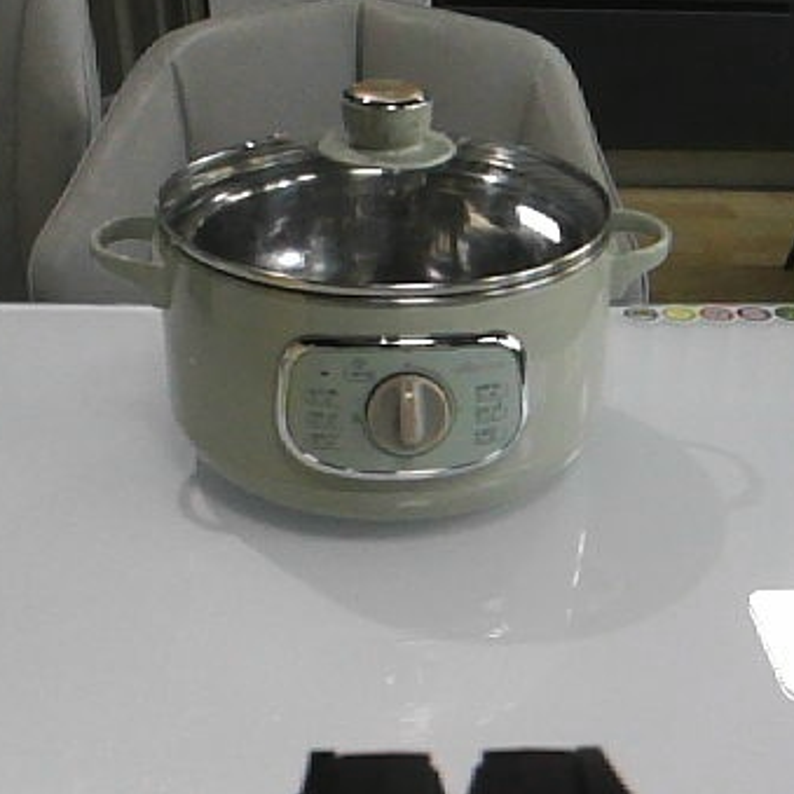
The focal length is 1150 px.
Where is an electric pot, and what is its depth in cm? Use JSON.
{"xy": [382, 296], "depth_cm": 51.8}
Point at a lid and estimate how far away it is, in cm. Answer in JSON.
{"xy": [507, 202], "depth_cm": 58.9}
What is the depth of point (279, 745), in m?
0.480
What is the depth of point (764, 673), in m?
0.529
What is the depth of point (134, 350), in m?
0.774
